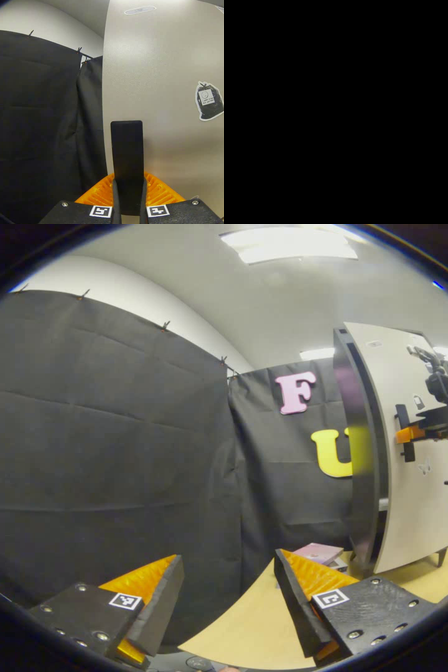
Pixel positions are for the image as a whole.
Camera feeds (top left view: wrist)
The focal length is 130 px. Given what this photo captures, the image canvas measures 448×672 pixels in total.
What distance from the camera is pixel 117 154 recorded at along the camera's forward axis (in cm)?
12.1

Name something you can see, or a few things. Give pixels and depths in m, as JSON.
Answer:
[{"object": "cabinet door", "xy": [191, 101], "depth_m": 0.134}]

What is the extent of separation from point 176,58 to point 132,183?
0.18 m

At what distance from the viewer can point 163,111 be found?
0.485 ft

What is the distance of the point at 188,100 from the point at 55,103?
79.2cm

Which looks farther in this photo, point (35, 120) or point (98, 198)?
point (35, 120)

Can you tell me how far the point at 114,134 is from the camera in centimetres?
12.4

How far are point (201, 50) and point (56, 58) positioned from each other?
0.95 metres

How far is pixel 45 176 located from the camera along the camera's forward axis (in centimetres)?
61.7

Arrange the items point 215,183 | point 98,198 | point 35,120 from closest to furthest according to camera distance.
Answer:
point 98,198
point 215,183
point 35,120

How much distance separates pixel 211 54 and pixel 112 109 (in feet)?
0.57

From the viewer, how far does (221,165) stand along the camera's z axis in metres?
0.11

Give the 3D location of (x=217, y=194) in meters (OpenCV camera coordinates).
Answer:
(0.155, 0.145, 0.100)

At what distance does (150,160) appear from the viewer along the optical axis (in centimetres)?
14.7

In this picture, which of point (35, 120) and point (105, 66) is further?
point (35, 120)

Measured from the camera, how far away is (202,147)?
0.12 metres

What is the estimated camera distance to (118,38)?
176mm

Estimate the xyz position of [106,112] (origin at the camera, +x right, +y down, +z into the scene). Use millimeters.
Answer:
(-8, 1, 172)
